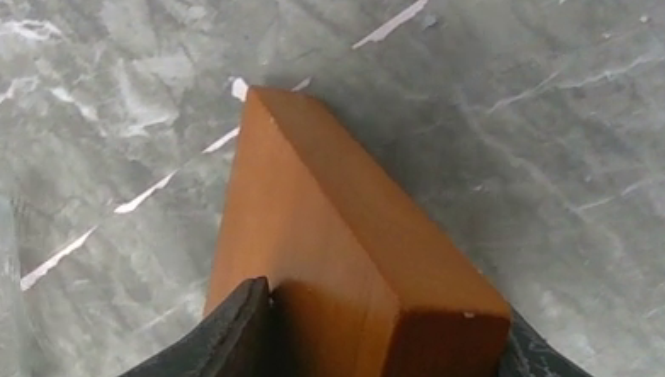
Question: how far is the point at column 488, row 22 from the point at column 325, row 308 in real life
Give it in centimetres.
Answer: 9.5

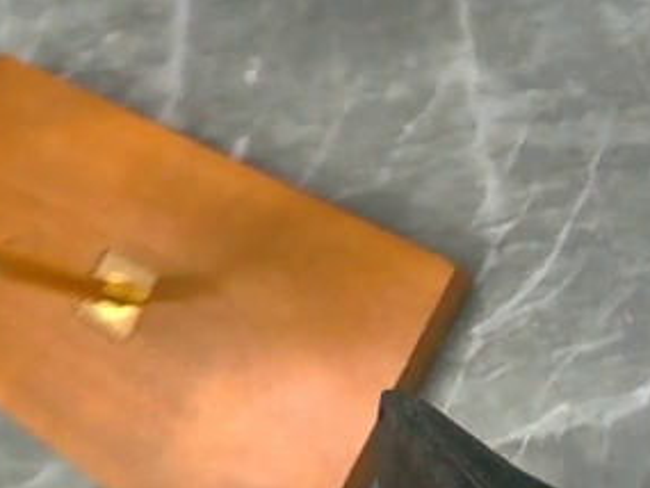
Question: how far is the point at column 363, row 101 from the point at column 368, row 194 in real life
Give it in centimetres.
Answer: 3.2

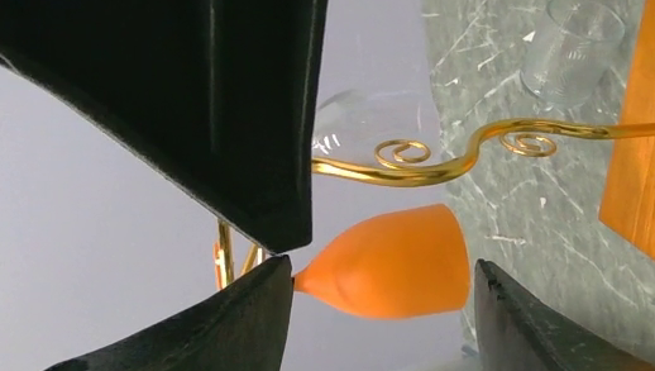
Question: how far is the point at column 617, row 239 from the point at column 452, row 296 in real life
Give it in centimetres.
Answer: 19.3

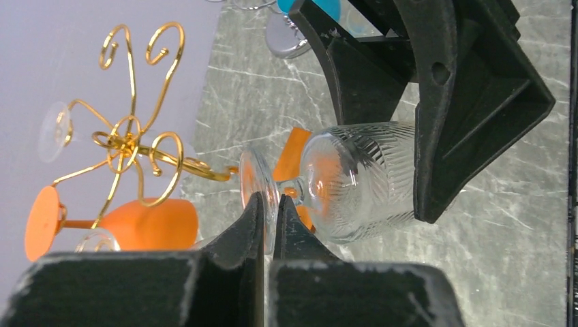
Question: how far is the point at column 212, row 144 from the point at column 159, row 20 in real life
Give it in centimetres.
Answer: 30.3

